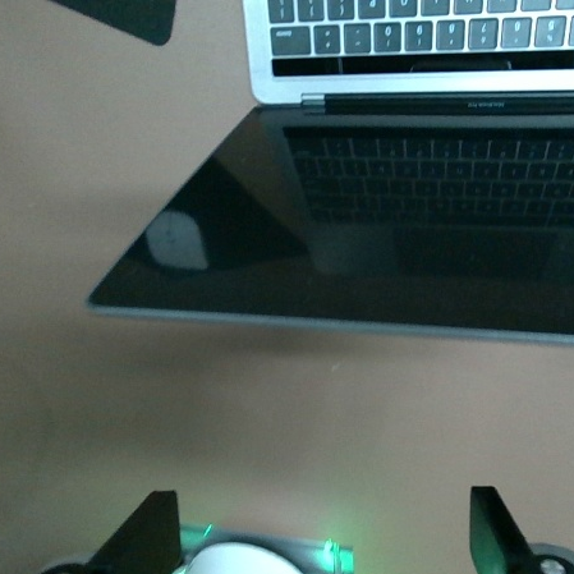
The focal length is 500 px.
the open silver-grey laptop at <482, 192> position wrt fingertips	right 0.068 m, up 0.112 m and forward 0.074 m
